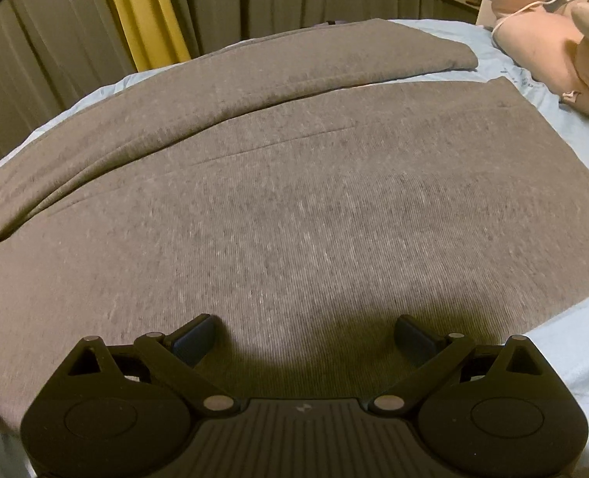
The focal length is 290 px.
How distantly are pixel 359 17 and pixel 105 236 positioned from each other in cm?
122.2

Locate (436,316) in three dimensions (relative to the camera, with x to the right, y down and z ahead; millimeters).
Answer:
(71, 38, 127)

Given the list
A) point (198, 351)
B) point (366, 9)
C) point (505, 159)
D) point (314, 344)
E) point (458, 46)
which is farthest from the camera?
point (366, 9)

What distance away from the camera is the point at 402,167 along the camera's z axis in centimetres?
17.7

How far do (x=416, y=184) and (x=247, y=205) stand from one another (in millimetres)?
107

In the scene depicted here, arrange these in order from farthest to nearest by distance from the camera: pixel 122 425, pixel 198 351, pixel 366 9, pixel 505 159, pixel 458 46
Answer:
pixel 366 9 → pixel 458 46 → pixel 505 159 → pixel 198 351 → pixel 122 425

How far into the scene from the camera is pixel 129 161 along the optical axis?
223mm

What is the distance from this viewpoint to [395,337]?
4.90 inches

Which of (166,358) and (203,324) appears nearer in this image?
(166,358)

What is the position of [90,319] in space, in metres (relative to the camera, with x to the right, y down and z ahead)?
(-0.133, 0.050, 0.148)

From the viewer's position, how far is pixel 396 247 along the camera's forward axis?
15.0 cm

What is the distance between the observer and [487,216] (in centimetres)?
15.0

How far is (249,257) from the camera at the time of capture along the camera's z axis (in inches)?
6.23

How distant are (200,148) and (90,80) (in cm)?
114.9

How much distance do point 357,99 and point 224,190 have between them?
0.139 meters

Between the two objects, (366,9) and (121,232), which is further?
(366,9)

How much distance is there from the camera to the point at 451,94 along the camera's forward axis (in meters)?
0.219

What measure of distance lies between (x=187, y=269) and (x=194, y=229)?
0.027m

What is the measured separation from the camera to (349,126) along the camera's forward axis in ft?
0.671

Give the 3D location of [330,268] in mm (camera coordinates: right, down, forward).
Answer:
(19, 16, 150)

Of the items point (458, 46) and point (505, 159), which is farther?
point (458, 46)

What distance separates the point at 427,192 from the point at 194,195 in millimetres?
150

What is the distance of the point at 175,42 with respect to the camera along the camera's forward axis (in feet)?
2.685
